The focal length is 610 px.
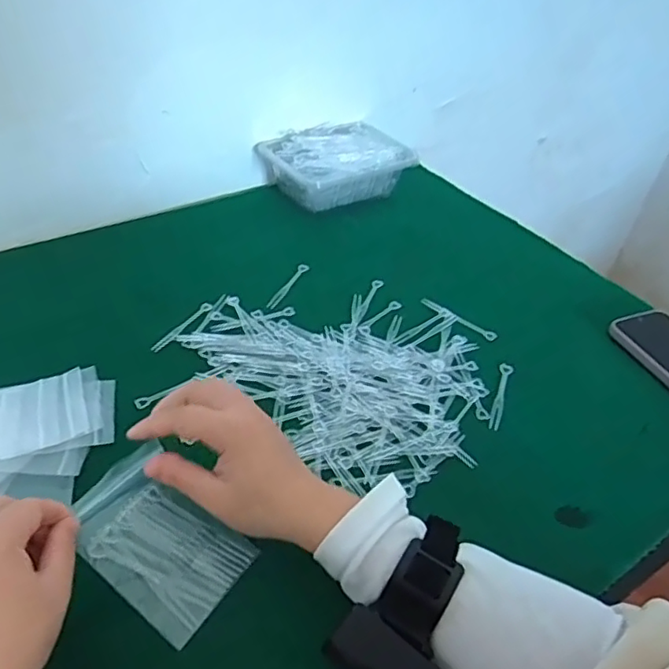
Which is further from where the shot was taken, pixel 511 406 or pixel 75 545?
pixel 511 406

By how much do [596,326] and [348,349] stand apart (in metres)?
0.26

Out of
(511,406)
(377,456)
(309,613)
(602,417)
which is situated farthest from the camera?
(511,406)

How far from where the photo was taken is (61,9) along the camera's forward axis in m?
0.72

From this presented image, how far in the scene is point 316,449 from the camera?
1.598 ft

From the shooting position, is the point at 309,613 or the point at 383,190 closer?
the point at 309,613

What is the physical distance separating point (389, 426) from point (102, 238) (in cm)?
42.0

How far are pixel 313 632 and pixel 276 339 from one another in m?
0.27

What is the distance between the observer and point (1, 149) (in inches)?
28.03

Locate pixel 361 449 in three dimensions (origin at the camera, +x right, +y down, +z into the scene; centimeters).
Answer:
(2.2, 9.3, 49.0)

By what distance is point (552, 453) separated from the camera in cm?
70.4

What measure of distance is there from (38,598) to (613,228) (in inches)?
56.83

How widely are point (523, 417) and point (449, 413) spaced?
0.23 metres

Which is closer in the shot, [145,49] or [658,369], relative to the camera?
[658,369]

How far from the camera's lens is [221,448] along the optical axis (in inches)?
14.61

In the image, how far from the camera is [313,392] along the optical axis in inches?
20.96

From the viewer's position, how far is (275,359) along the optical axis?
1.833 feet

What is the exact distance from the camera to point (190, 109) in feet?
2.64

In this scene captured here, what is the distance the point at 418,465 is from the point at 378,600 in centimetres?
13.9

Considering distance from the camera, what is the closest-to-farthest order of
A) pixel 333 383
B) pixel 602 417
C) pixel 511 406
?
1. pixel 333 383
2. pixel 602 417
3. pixel 511 406

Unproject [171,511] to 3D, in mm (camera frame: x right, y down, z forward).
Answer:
(-111, 120, 407)

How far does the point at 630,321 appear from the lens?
63.0 cm

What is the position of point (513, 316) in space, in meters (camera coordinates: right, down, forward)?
(0.202, -0.020, 0.701)
